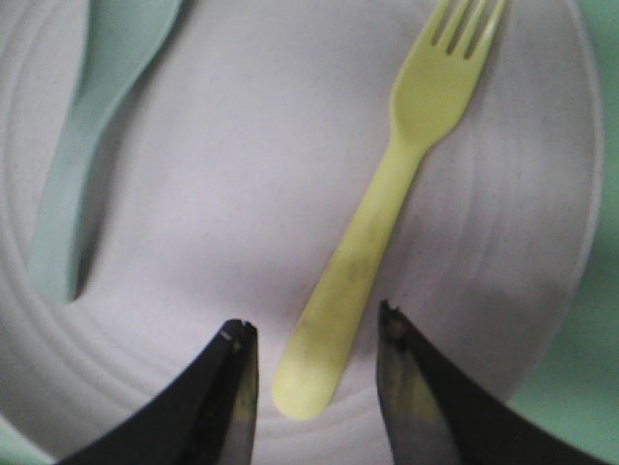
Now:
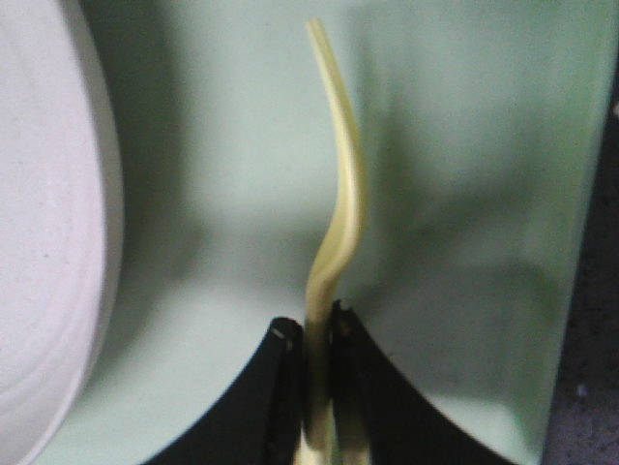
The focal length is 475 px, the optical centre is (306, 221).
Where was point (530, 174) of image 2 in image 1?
out of view
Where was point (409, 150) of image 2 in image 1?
out of view
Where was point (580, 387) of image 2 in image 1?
out of view
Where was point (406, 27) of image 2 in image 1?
out of view
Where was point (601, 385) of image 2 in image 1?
out of view
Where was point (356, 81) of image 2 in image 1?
out of view
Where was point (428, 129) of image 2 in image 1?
out of view
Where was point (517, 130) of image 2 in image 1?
out of view
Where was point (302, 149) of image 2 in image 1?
out of view
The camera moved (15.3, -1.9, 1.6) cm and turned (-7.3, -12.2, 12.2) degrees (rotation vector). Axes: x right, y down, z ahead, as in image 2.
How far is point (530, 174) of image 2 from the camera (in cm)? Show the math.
Match in image 1: out of view, so can't triangulate
Depth ≈ 11.2 cm
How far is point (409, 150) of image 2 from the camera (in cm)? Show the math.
Match in image 1: out of view, so can't triangulate
Depth ≈ 11.8 cm
